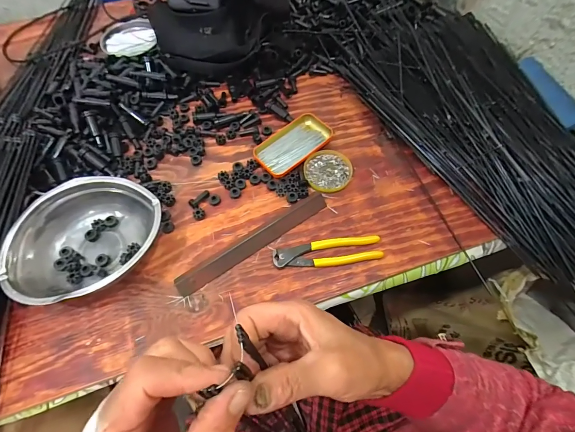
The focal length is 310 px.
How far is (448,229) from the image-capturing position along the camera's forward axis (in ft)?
1.666

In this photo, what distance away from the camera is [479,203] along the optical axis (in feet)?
1.710

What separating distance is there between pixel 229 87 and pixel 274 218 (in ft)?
1.063

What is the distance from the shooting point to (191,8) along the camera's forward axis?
0.606m

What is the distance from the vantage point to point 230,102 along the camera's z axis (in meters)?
0.654

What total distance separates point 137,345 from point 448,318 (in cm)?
88.7

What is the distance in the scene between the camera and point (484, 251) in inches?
20.38

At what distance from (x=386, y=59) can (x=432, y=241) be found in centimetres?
38.0

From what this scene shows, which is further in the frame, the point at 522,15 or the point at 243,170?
the point at 522,15

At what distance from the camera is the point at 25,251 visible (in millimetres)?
465

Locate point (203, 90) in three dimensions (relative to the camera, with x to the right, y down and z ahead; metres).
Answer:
(-0.179, -0.266, 0.665)

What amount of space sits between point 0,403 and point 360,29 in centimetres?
88.5

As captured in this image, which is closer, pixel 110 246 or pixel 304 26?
pixel 110 246

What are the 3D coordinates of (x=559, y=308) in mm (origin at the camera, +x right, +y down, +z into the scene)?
(628, 213, 723)

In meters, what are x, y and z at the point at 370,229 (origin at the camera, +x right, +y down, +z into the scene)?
(0.135, 0.022, 0.510)

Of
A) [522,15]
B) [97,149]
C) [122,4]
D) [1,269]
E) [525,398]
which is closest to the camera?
[525,398]

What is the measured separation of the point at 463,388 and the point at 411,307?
905 millimetres

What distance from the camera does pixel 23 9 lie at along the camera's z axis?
1.614 m

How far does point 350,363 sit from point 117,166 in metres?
0.533

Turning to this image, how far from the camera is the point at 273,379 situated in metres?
0.196

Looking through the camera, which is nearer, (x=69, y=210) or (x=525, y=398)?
(x=525, y=398)

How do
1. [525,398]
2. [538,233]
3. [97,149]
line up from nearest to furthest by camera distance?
[525,398]
[538,233]
[97,149]

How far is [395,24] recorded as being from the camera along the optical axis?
0.661m
